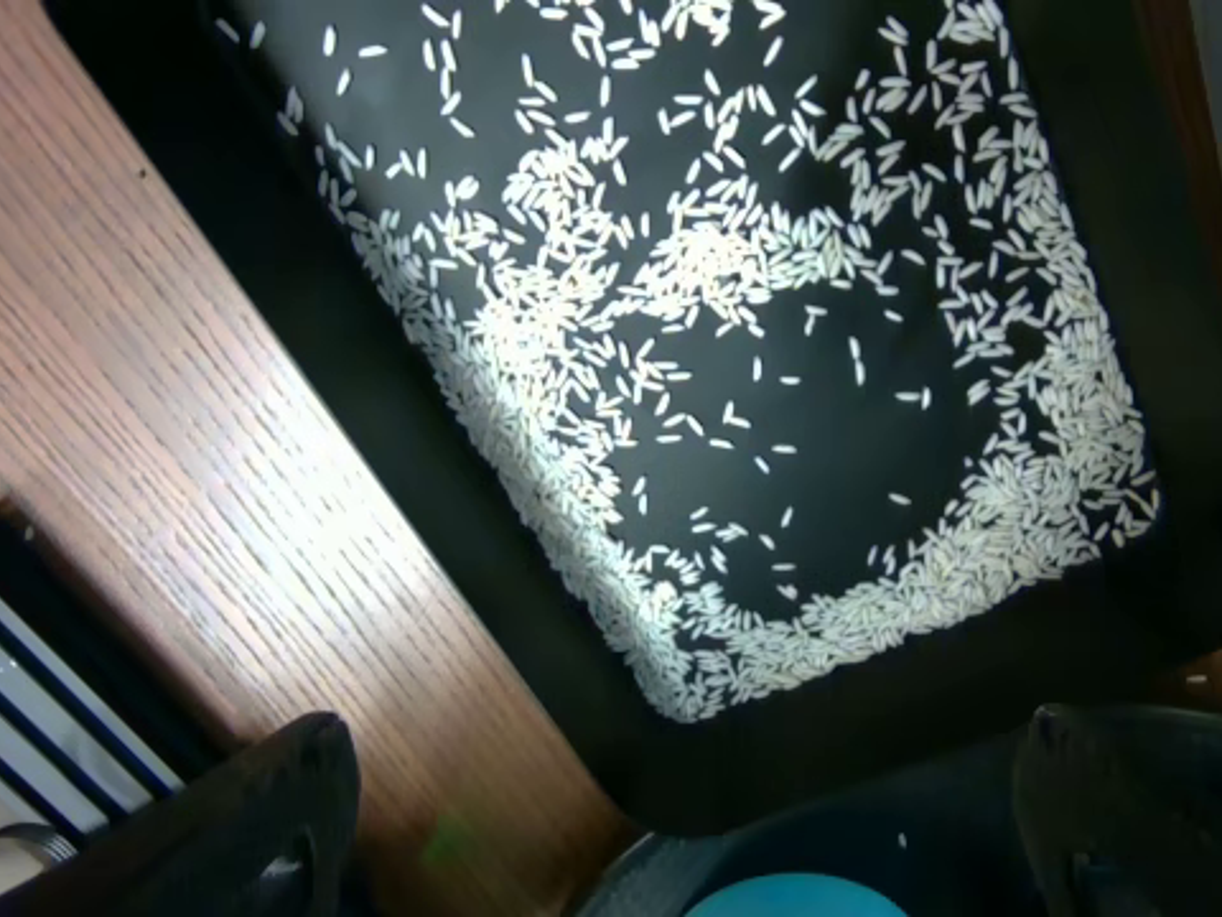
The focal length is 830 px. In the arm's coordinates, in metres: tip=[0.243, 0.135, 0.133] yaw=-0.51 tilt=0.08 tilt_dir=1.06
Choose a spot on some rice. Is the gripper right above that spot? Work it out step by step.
Rice: pixel (757, 332)
Spot straight below the gripper: (689, 396)
Offset right in the picture: about 0.018 m
Offset up in the picture: about 0.017 m
Picture right, in the arm's axes = (cos(yaw), sin(yaw)) = (cos(-0.51), sin(-0.51)) = (0.873, -0.488)
Picture up, in the arm's axes = (-sin(yaw), cos(yaw)) = (0.488, 0.873)
Move = offset right * picture right + offset up * picture up = 0.018 * (0.873, -0.488) + 0.017 * (0.488, 0.873) = (0.024, 0.006) m
Target = tip + move = (0.243, 0.135) + (0.024, 0.006) = (0.267, 0.141) m
Distance to move = sqrt(0.024^2 + 0.006^2) = 0.025 m
Lined up (within 0.02 m)? 0.025 >= 0.02, so no
